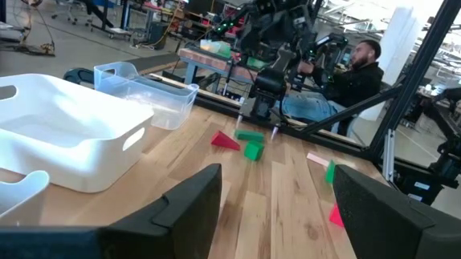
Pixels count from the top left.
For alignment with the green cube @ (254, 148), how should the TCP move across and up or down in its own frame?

22 mm left, 165 mm down

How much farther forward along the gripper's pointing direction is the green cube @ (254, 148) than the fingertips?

approximately 411 mm

